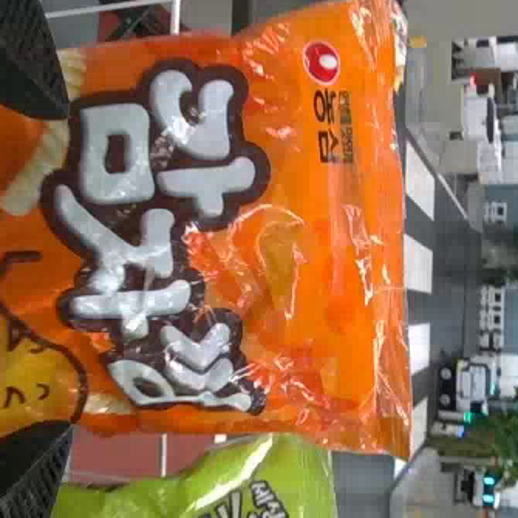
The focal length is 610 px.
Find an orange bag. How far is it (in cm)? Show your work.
Pixel: (170, 259)
Endpoints: (97, 46), (111, 433)
Apparent size = sqrt((111 - 97)^2 + (433 - 46)^2) = 387 px
True size ≈ 13.4 cm
Depth = focal length * true size / apparent size = 610 * 13.4 / 387 = 21.1 cm
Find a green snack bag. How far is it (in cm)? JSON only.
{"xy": [257, 509], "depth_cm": 23.4}
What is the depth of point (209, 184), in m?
0.193
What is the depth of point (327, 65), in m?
0.205
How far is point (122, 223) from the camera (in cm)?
19.0
